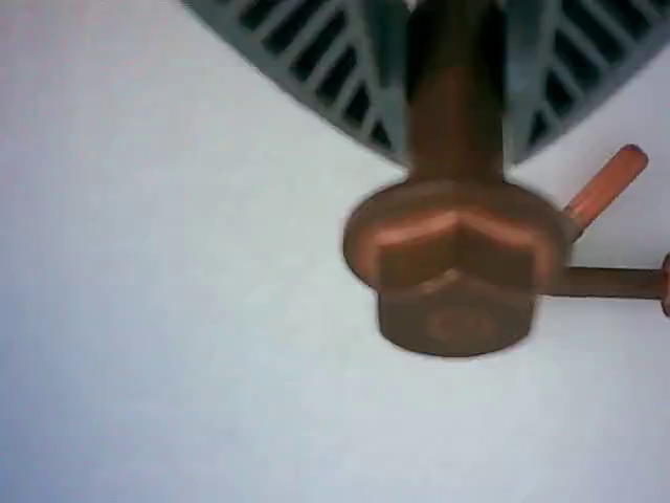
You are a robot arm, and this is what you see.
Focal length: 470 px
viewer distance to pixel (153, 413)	31 centimeters
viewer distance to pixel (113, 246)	35 centimeters
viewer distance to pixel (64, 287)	35 centimeters
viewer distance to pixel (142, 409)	31 centimeters
